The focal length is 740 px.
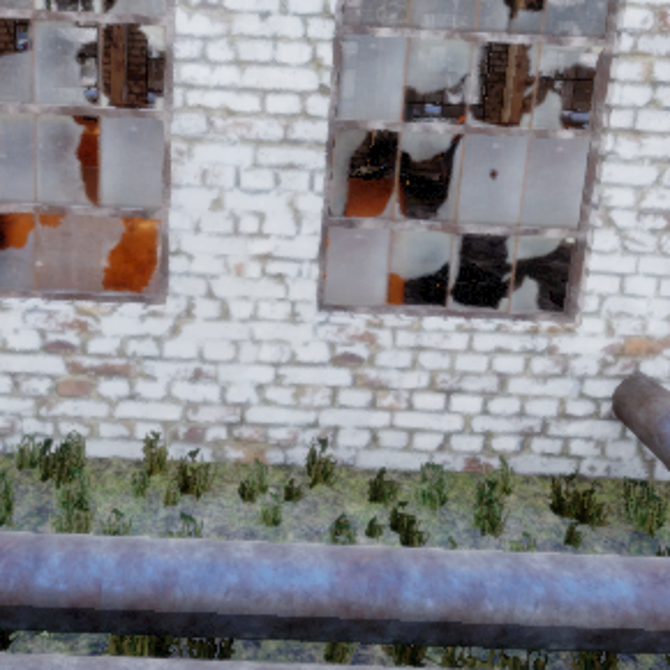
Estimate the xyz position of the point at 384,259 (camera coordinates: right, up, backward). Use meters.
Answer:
(0.69, 1.18, -11.00)

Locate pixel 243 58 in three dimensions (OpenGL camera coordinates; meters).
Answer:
(-0.92, 2.78, -7.00)

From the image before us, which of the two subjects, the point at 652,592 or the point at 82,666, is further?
the point at 652,592

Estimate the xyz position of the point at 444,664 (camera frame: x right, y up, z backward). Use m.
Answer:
(0.76, -2.35, -6.25)

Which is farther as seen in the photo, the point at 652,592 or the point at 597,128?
the point at 597,128

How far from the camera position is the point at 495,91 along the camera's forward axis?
2528 centimetres

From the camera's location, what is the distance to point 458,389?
341 inches

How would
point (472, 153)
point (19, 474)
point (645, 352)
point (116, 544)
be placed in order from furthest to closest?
point (472, 153), point (645, 352), point (19, 474), point (116, 544)

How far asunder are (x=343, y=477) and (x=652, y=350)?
12.1ft

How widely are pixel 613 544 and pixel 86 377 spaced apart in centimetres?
563

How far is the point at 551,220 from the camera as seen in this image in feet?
64.8

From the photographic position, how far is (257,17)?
6856mm

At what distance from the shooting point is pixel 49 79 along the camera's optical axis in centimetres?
4642

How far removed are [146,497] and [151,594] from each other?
2892 millimetres

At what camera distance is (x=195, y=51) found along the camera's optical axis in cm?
692

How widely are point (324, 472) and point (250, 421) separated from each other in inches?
37.9

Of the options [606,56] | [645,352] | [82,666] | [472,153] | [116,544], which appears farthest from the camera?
[472,153]

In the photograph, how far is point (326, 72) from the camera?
715 centimetres

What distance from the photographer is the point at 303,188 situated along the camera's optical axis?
759 cm

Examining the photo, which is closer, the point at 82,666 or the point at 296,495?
the point at 82,666

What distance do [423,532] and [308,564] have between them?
8.34 feet

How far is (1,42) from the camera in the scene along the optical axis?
2275 centimetres

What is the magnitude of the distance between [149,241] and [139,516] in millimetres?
4279
